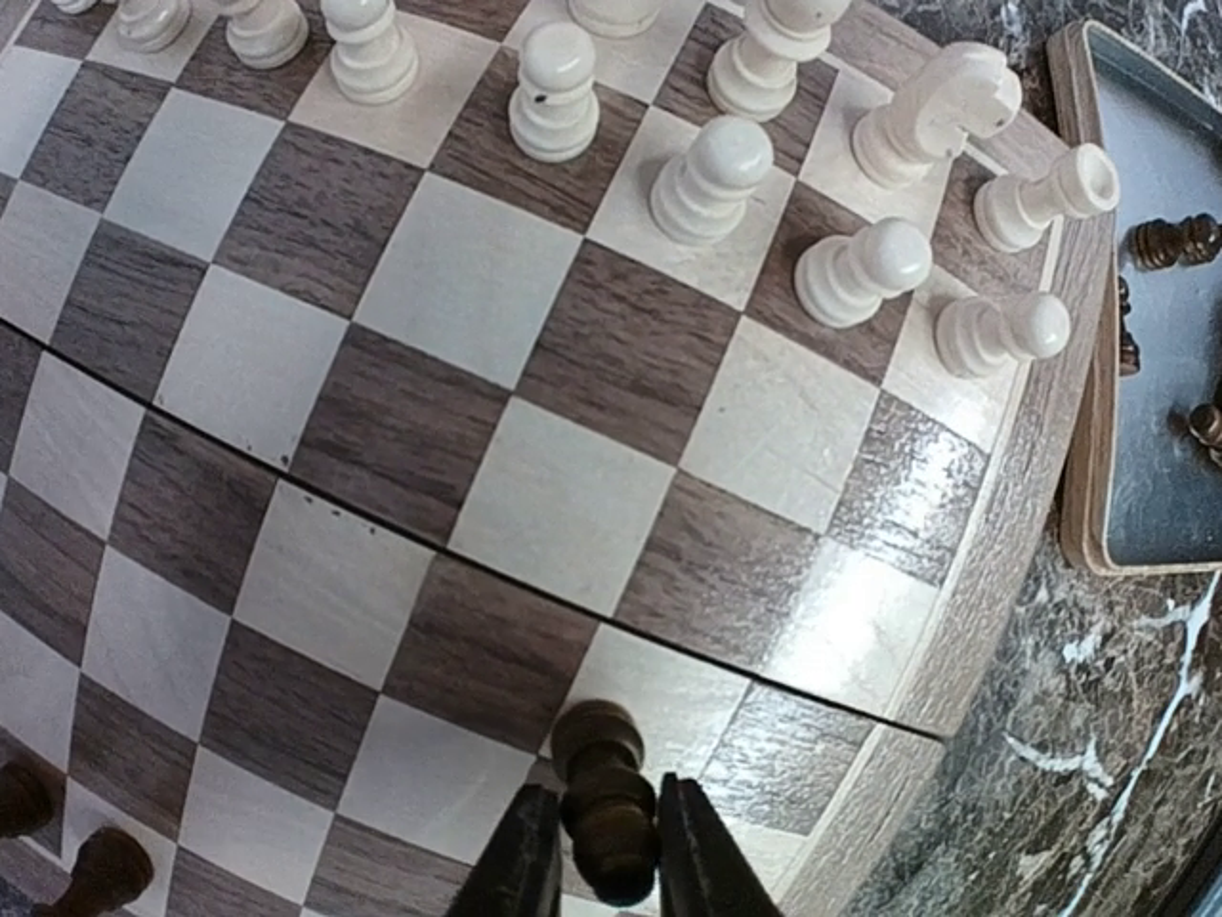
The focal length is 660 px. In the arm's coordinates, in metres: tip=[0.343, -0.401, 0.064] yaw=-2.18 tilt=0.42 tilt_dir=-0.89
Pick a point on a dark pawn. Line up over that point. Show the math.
Dark pawn: pixel (608, 803)
Going straight down, the gripper lands at: (596, 753)
Error right in the picture ≈ -0.002 m
Error up in the picture ≈ 0.008 m (measured parallel to the ground, though from here the point appears below the landing spot)
Picture right, in the arm's axes = (cos(yaw), sin(yaw)) = (cos(-2.18), sin(-2.18)) = (-0.572, -0.820)
Picture up, in the arm's axes = (-sin(yaw), cos(yaw)) = (0.820, -0.572)
Move = error right × picture right + error up × picture up = -0.002 × (-0.572, -0.820) + 0.008 × (0.820, -0.572) = (0.008, -0.003) m
New position = tip + move = (0.343, -0.401) + (0.008, -0.003) = (0.351, -0.404) m
Distance to move = √(0.008² + (-0.003)²) = 0.009 m
Lined up before the move (within 0.02 m)? 0.009 < 0.02, so yes
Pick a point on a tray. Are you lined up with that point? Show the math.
Tray: pixel (1142, 488)
Going straight down, the gripper lands at: (596, 753)
Error right in the picture ≈ 0.171 m
Error up in the picture ≈ 0.041 m
Picture right, in the arm's axes = (cos(yaw), sin(yaw)) = (cos(-2.18), sin(-2.18)) = (-0.572, -0.820)
Picture up, in the arm's axes = (-sin(yaw), cos(yaw)) = (0.820, -0.572)
Move = error right × picture right + error up × picture up = 0.171 × (-0.572, -0.820) + 0.041 × (0.820, -0.572) = (-0.064, -0.164) m
New position = tip + move = (0.343, -0.401) + (-0.064, -0.164) = (0.279, -0.565) m
Distance to move = √((-0.064)² + (-0.164)²) = 0.176 m
Lined up (within 0.02 m)? 0.176 ≥ 0.02, so no
